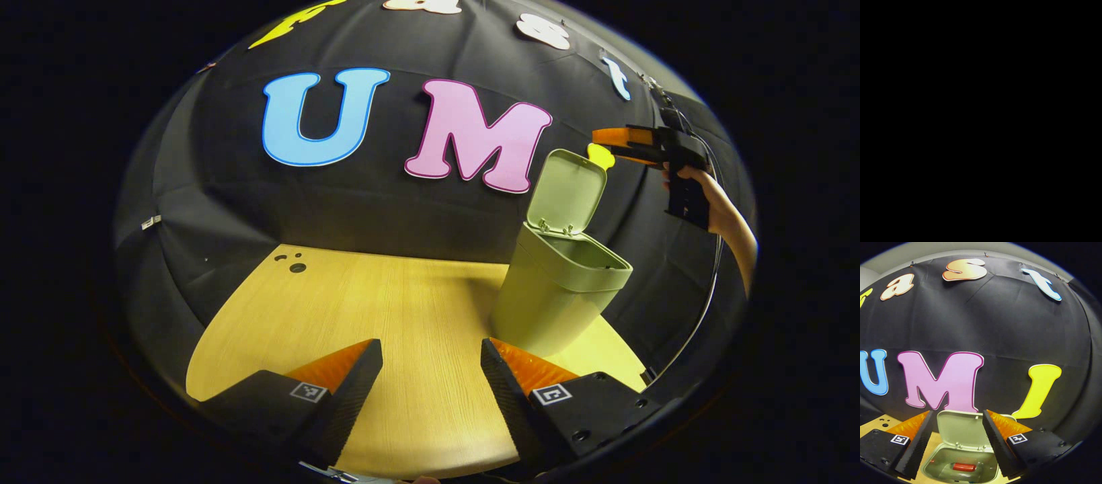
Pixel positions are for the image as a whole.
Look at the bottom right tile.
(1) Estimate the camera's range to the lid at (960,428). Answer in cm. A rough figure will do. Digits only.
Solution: 20
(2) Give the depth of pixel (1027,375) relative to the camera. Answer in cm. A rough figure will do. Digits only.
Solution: 35
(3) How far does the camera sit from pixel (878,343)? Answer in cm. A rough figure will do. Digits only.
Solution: 33
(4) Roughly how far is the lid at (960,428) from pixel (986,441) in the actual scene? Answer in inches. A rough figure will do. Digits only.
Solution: 4
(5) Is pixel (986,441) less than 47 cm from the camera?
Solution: Yes.
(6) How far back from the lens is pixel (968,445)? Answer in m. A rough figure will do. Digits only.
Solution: 0.21
